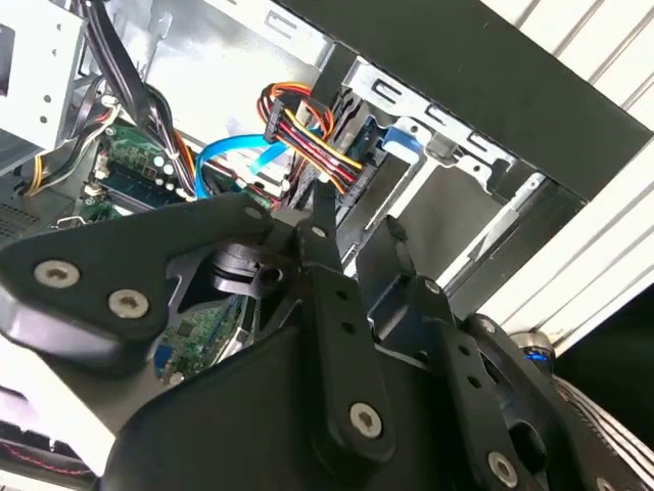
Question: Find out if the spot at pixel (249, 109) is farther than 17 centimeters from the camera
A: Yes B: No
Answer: A

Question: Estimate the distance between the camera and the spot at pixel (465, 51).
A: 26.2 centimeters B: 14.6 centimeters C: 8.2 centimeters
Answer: B

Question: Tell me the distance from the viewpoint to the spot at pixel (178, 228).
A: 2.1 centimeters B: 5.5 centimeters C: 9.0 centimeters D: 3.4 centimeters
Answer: C

